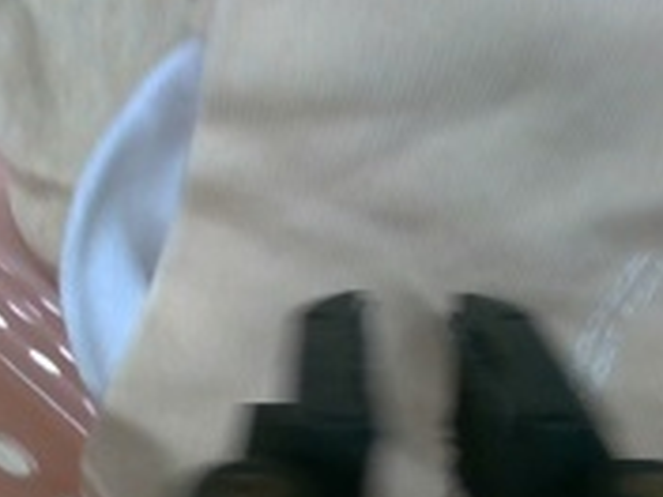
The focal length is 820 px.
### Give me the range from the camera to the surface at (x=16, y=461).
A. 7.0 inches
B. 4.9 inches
B

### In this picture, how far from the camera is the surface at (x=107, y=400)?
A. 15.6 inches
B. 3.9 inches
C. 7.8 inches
B

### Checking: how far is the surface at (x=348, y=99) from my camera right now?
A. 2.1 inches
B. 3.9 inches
B

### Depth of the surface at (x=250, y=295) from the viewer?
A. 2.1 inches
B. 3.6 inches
B

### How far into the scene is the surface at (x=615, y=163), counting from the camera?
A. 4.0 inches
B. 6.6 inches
A

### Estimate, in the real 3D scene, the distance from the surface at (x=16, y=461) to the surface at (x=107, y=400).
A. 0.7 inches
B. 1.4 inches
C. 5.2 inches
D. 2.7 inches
B

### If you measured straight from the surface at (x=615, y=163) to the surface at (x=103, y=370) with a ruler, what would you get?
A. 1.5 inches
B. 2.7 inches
B

